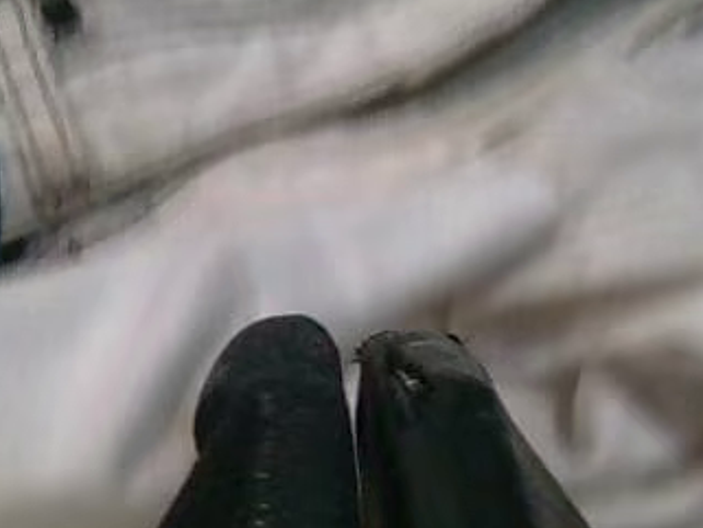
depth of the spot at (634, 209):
13.9 cm
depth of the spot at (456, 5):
20.7 cm
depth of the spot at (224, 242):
12.2 cm
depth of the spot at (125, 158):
19.0 cm
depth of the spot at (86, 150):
18.9 cm
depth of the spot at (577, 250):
14.0 cm
